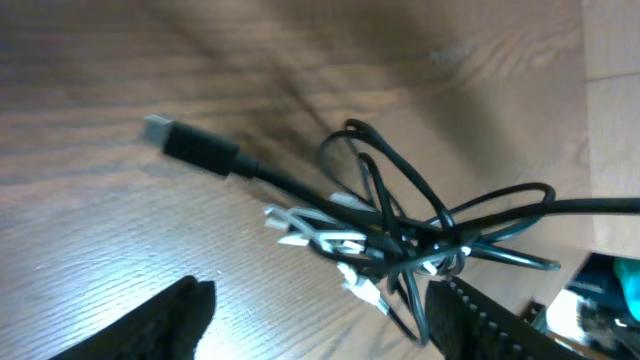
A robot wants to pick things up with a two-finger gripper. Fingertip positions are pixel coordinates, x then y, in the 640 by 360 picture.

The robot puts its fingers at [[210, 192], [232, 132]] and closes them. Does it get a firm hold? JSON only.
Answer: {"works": true}

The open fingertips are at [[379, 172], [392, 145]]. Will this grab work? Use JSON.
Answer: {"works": true}

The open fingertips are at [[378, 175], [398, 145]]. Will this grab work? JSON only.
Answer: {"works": true}

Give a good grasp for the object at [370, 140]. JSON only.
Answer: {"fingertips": [[376, 174], [397, 143]]}

